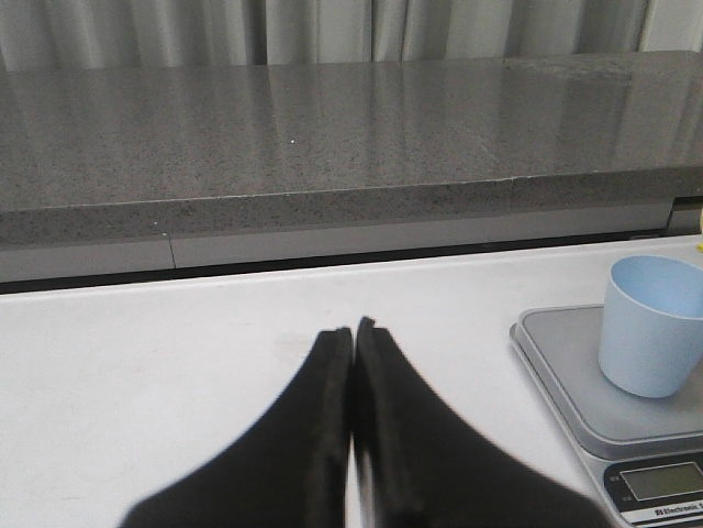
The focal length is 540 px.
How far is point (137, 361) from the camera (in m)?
0.478
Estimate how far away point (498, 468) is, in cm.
6.8
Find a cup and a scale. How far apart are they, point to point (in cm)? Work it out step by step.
Cup: pixel (650, 351), depth ≈ 36.5 cm
Scale: pixel (638, 446), depth ≈ 35.8 cm
Offset across the image ≈ 6.2 cm
Depth offset = 36.5 - 35.8 = 0.7 cm
Straight-line distance = √(offset across the image² + depth offset²) = √(6.2² + 0.7²) = 6.2 cm
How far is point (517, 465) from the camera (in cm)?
6.8
